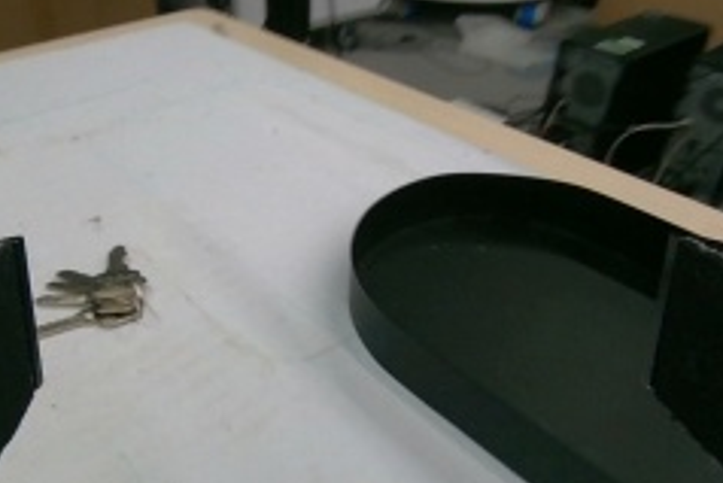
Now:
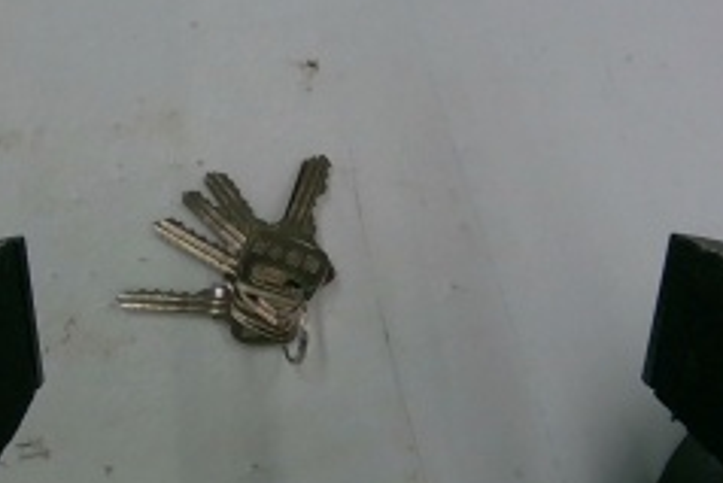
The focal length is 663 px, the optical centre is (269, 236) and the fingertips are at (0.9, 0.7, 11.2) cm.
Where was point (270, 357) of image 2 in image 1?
[127, 327]
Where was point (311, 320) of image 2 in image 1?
[142, 305]
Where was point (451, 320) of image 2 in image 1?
[217, 280]
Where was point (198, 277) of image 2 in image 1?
[70, 311]
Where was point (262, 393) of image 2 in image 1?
[129, 340]
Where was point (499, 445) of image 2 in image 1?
[265, 313]
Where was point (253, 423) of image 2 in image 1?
[130, 354]
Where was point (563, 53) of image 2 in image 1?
[226, 176]
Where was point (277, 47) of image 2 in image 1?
[74, 218]
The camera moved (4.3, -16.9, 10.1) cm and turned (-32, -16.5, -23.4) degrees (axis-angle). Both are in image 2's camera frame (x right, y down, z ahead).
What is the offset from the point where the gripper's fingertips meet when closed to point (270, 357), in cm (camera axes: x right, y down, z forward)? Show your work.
In image 1: (127, 327)
Lens distortion: small
With the camera's turn undone = (127, 327) rotated by (32, 16.5, 23.4) degrees = (371, -82)
Disparity in y = -82 - 357 = -439 px
Pixels from centre = -82 - 236 = -318 px
Depth = (focal length × move down - pixels from centre × move ahead) / disparity = (663 × (-16.9) - (-318) × 10.1) / (-439) = (-11204.7 - (-3211.8)) / (-439) = -7992.9 / (-439) = 18.2 cm
Right of the camera = (x - centre x) × depth / focal length = (270 - 269) × 18.2 / 663 = 0.0 cm
Down from the camera = (y - centre y) × depth / focal length = (357 - 236) × 18.2 / 663 = 3.3 cm
From the fingertips = (right, down, depth) - fingertips = (0.0, 3.3, 18.2) - (0.9, 0.7, 11.2) = (-0.9, 2.6, 7.0) cm
Would closing now pinch that exact spot? no
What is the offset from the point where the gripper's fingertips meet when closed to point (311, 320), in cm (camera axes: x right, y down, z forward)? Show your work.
In image 1: (142, 305)
Lens distortion: small
With the camera's turn undone = (142, 305) rotated by (32, 16.5, 23.4) degrees = (395, -101)
Disparity in y = -101 - 320 = -421 px
Pixels from centre = -101 - 236 = -337 px
Depth = (focal length × move down - pixels from centre × move ahead) / disparity = (663 × (-16.9) - (-337) × 10.1) / (-421) = (-11204.7 - (-3403.7)) / (-421) = -7801 / (-421) = 18.5 cm
Right of the camera = (x - centre x) × depth / focal length = (311 - 269) × 18.5 / 663 = 1.2 cm
Down from the camera = (y - centre y) × depth / focal length = (320 - 236) × 18.5 / 663 = 2.3 cm
From the fingertips = (right, down, depth) - fingertips = (1.2, 2.3, 18.5) - (0.9, 0.7, 11.2) = (0.3, 1.6, 7.3) cm
Would closing now pinch that exact spot? no
